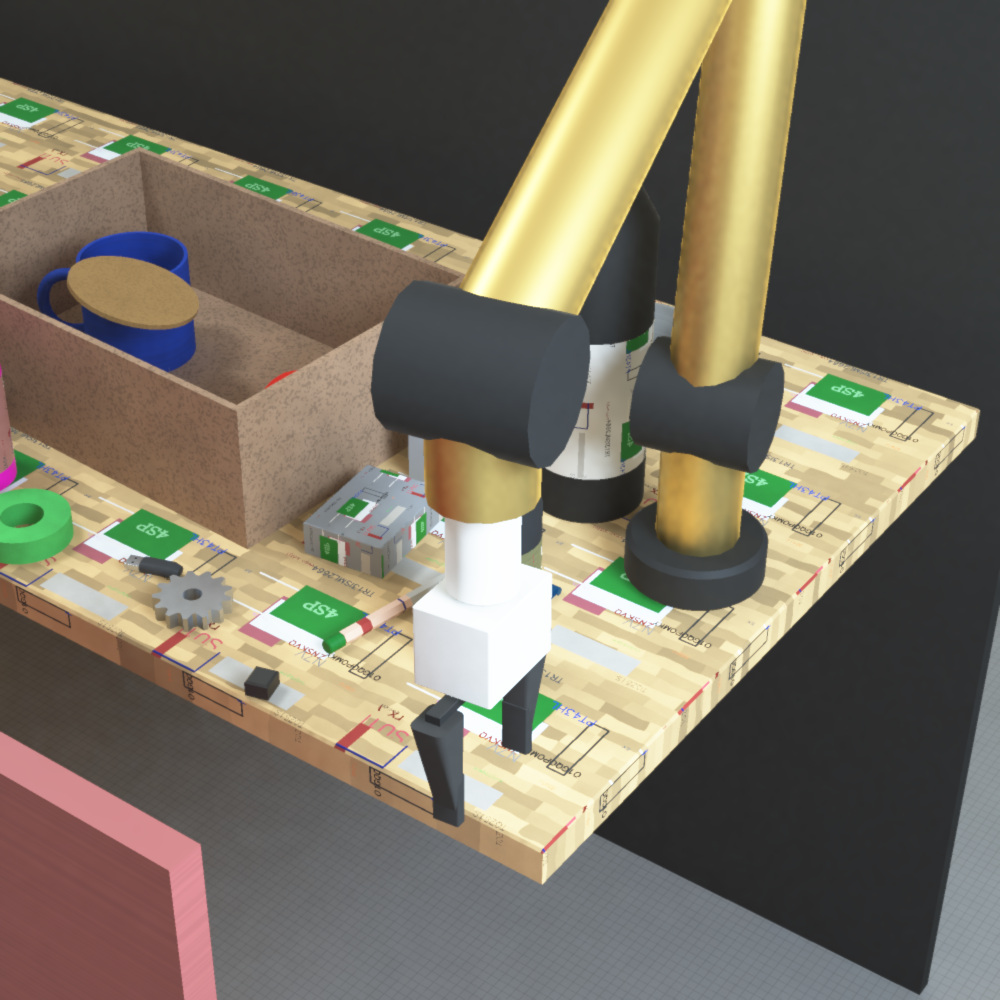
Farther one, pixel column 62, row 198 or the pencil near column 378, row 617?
That's pixel column 62, row 198.
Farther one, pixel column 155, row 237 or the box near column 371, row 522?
That's pixel column 155, row 237.
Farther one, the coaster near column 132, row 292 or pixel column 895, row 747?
That's pixel column 895, row 747.
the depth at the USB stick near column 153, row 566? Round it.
1.4 meters.
